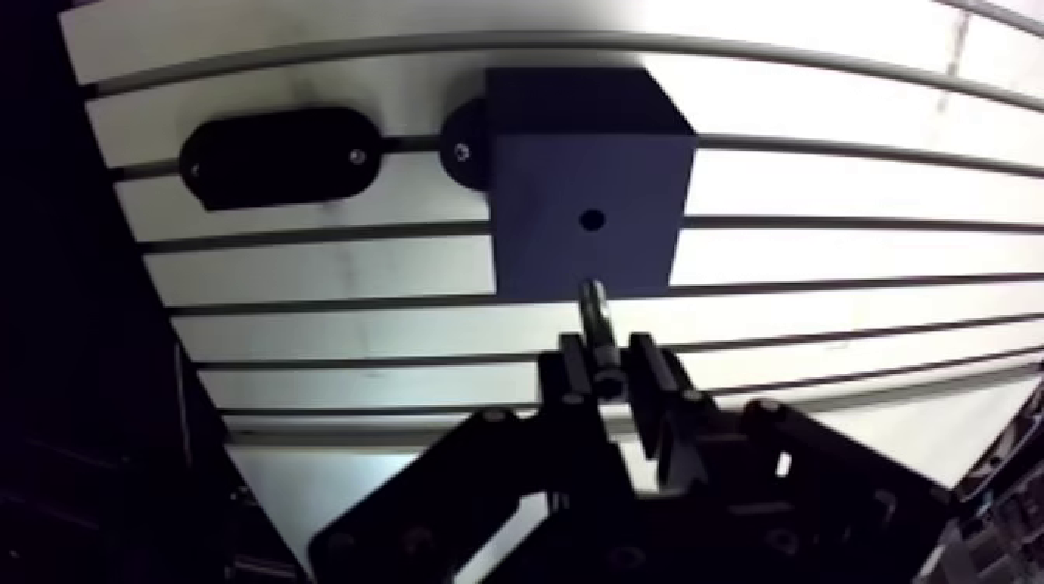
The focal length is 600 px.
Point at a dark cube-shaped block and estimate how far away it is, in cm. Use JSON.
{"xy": [592, 134], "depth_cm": 20.2}
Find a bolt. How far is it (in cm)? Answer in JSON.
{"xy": [462, 152], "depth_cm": 26.9}
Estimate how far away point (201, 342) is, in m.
0.354
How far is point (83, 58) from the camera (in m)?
0.224
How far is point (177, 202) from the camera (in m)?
0.286
